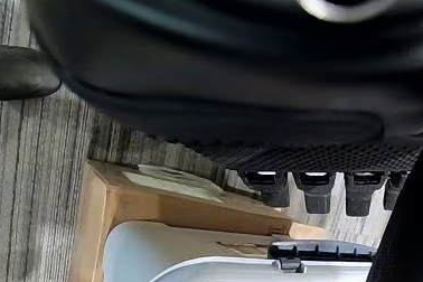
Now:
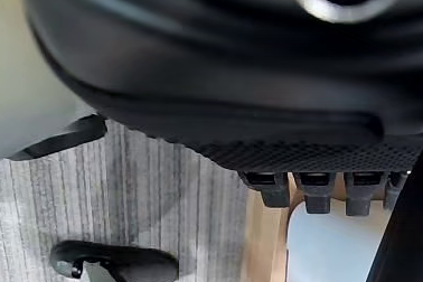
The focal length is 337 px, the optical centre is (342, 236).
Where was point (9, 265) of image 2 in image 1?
out of view
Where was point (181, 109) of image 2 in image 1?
on the gripper
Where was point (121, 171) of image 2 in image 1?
out of view
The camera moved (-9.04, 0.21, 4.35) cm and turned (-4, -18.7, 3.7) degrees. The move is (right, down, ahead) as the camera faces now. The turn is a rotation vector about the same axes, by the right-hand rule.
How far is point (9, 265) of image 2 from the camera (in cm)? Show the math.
Match in image 1: out of view, so can't triangulate
Depth ≈ 52.1 cm
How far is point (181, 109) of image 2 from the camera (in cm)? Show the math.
Match in image 1: it moves with the camera, so can't triangulate
Depth ≈ 5.5 cm
